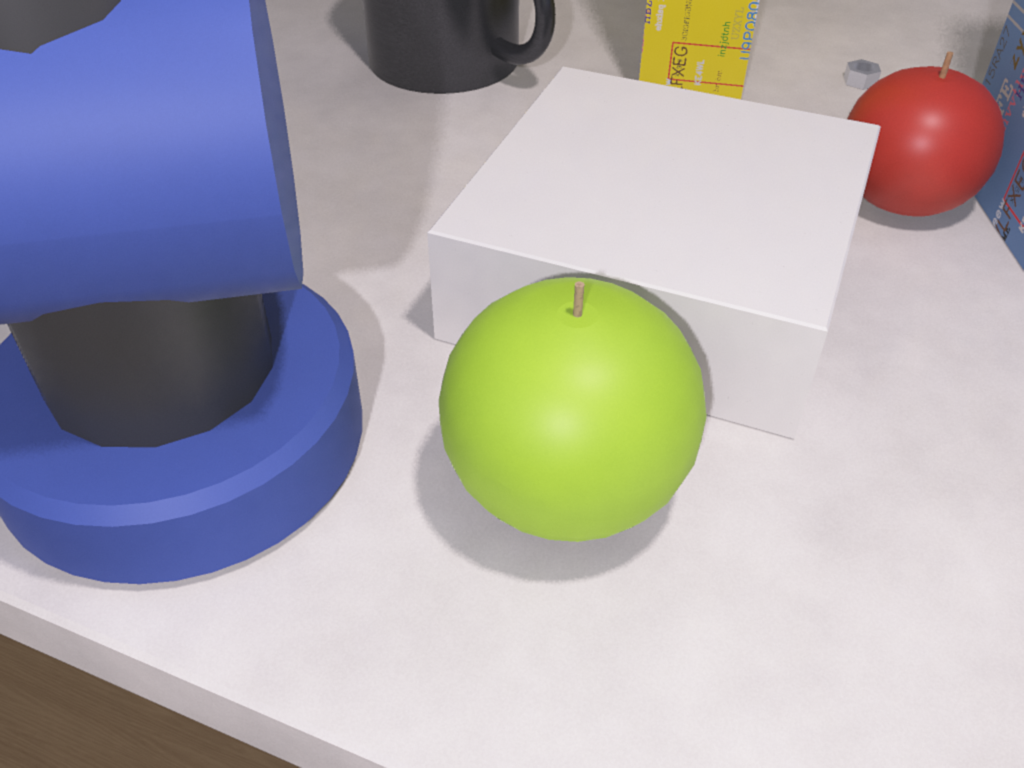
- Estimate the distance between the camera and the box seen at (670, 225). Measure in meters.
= 0.32
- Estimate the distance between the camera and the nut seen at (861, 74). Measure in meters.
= 0.50
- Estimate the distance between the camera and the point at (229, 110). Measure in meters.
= 0.20
